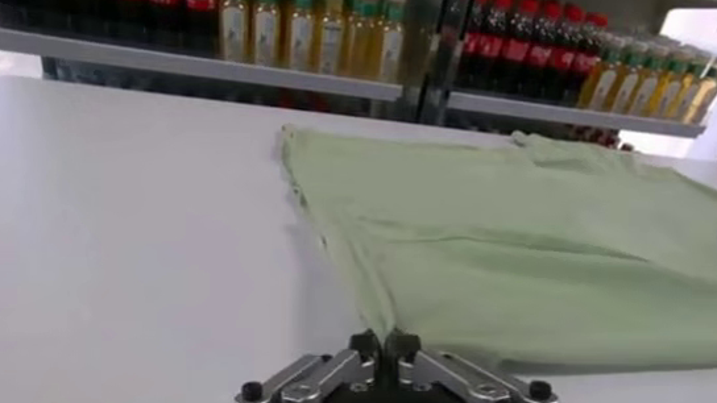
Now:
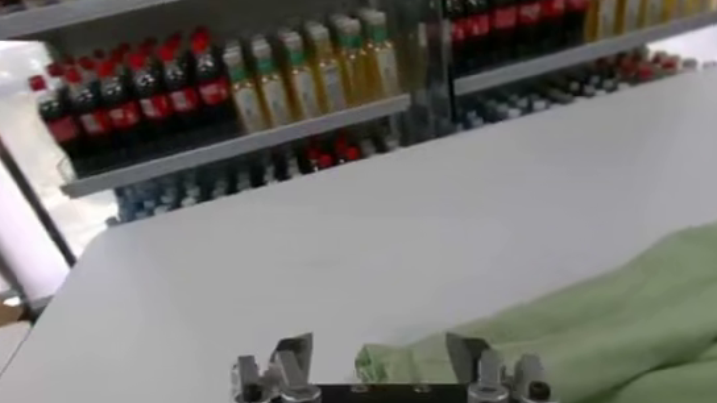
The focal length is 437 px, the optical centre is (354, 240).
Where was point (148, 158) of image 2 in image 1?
[97, 39]
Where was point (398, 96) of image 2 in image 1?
[391, 85]
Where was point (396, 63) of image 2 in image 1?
[400, 50]
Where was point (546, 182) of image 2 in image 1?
[540, 202]
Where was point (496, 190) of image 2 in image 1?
[487, 191]
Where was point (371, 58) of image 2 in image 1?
[377, 35]
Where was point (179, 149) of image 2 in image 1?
[139, 44]
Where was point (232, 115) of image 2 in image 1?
[213, 31]
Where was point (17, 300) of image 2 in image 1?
out of view
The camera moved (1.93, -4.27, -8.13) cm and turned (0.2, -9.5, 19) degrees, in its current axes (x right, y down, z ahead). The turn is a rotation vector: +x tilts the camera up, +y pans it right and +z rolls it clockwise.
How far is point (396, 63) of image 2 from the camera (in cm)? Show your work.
Match in image 1: (400, 50)
Lens distortion: small
Corrected for the turn = (400, 50) rotated by (-0.2, 9.5, -19) degrees = (407, 31)
Shift in y = 31 - 63 = -32 px
Pixels from centre = 31 - 240 = -209 px
Depth = (focal length * move down - pixels from centre * move ahead) / shift = (437 * (-4.27) - (-209) * (-8.13)) / (-32) = (-1865.99 - 1699.17) / (-32) = -3565.16 / (-32) = 111.4 cm
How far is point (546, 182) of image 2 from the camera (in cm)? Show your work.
Match in image 1: (540, 202)
Lens distortion: small
Corrected for the turn = (540, 202) rotated by (-0.2, 9.5, -19) degrees = (606, 124)
Shift in x = 606 - 546 = 60 px
Pixels from centre = 606 - 354 = 252 px
Depth = (focal length * move right - pixels from centre * move ahead) / shift = (437 * 1.93 - 252 * (-8.13)) / 60 = (843.41 - (-2048.76)) / 60 = 2892.17 / 60 = 48.2 cm
